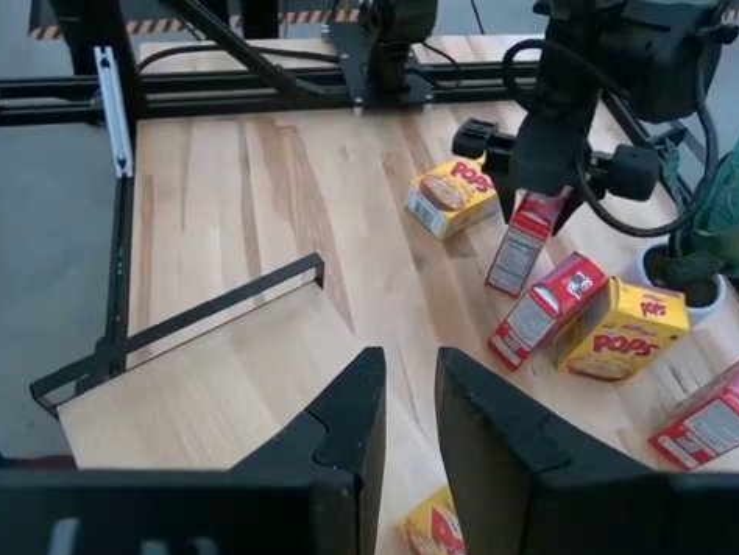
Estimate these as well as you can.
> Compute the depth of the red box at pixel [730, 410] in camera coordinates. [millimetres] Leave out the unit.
413
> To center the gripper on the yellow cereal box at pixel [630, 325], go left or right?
right
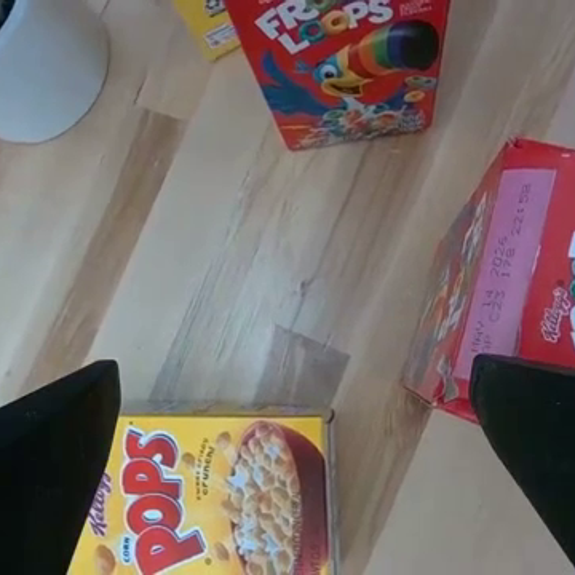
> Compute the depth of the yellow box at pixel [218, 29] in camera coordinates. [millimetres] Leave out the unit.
280
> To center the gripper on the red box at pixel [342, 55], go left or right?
right
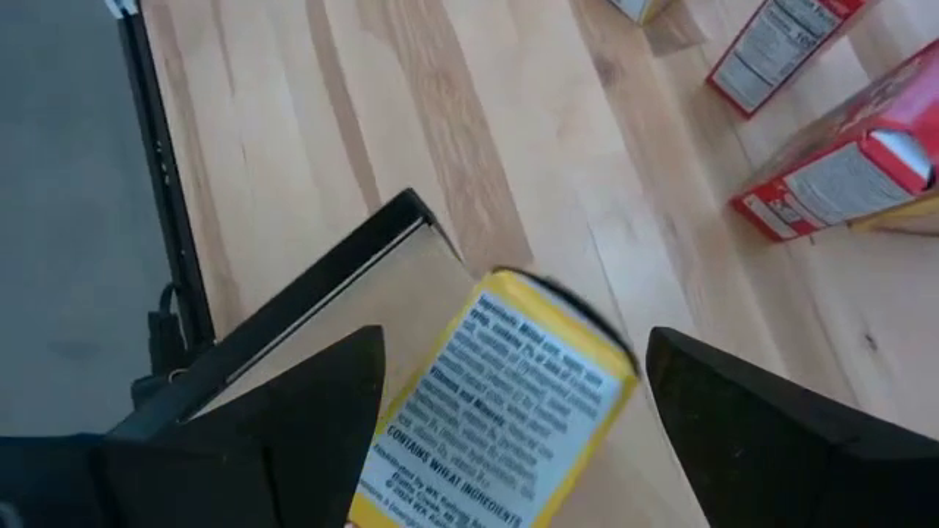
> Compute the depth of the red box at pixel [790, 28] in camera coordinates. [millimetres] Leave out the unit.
254
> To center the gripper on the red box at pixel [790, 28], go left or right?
right
